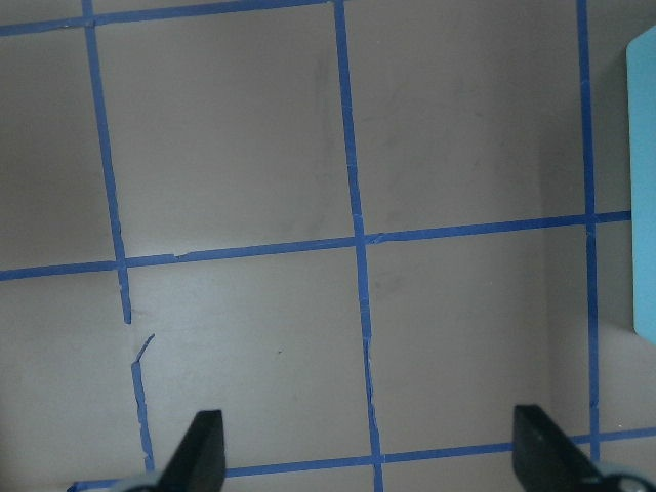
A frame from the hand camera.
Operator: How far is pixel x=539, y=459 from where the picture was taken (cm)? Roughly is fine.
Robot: It's about 13cm away.
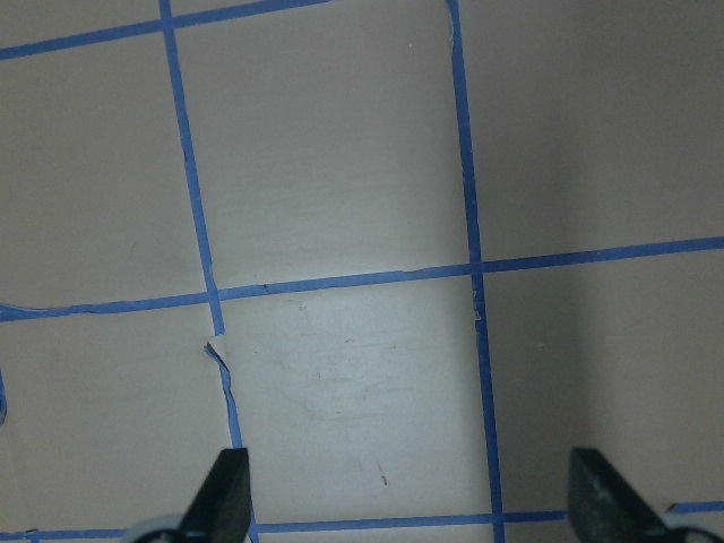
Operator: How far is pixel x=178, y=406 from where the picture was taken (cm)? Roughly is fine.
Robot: It's about 51cm away.
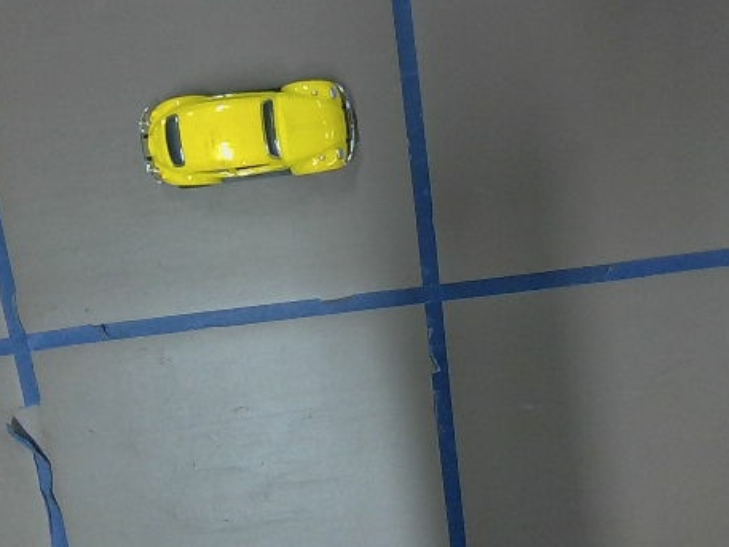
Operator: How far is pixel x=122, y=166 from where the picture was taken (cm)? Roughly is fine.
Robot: It's about 42cm away.
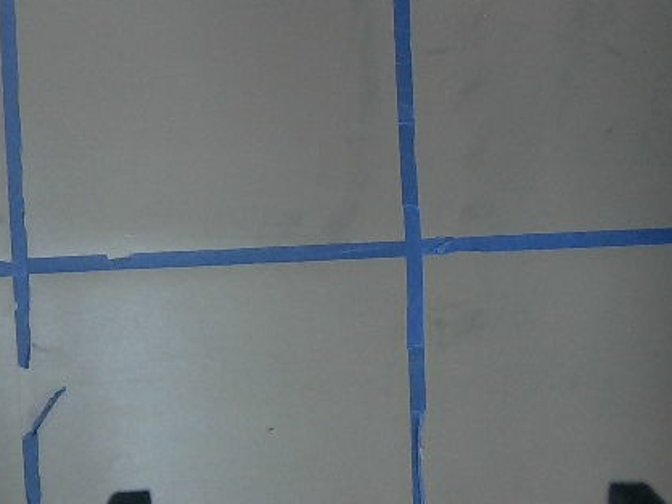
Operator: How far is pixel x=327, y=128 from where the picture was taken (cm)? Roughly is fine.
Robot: It's about 46cm away.
